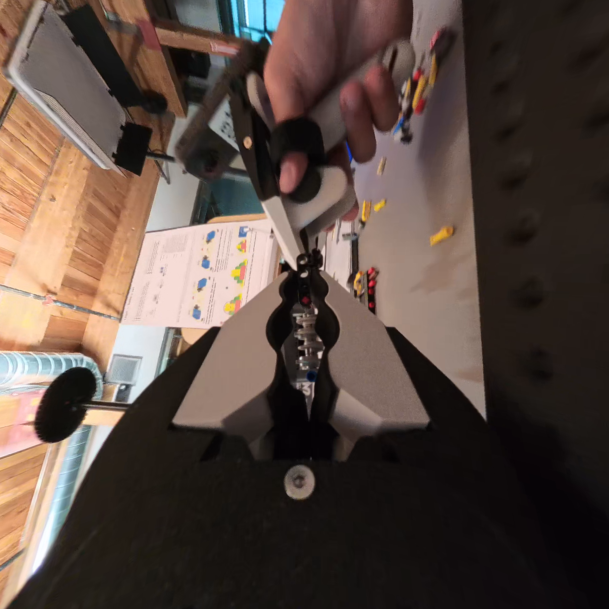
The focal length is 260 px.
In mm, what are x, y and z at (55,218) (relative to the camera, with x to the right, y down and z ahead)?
(-2635, -910, 2699)

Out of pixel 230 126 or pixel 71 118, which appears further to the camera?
pixel 71 118

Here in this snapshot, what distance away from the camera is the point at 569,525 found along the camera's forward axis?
0.06 m

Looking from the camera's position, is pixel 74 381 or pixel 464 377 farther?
pixel 74 381

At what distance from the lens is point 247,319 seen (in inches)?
3.90

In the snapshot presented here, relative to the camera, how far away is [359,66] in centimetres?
17.0

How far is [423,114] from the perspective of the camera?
0.21 meters

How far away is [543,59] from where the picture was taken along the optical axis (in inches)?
3.33

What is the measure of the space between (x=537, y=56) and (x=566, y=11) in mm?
10

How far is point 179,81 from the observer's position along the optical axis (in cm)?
426.1

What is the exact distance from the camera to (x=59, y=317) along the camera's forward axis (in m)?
3.16

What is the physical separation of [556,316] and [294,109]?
0.572 ft

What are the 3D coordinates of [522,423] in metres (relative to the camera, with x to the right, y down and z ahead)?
(0.066, 0.036, 0.077)

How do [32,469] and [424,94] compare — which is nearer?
[424,94]

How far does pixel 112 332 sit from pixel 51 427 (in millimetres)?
2729

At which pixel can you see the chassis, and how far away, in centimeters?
(306,339), 14.7 centimeters

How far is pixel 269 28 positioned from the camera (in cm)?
490.4
